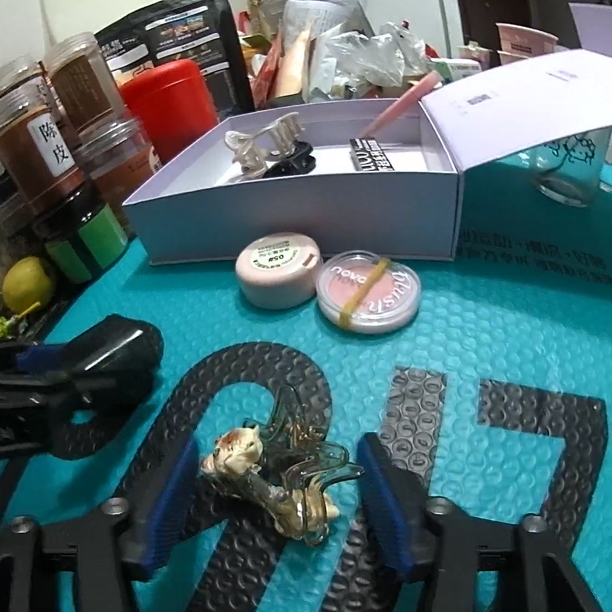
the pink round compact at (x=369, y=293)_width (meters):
0.054
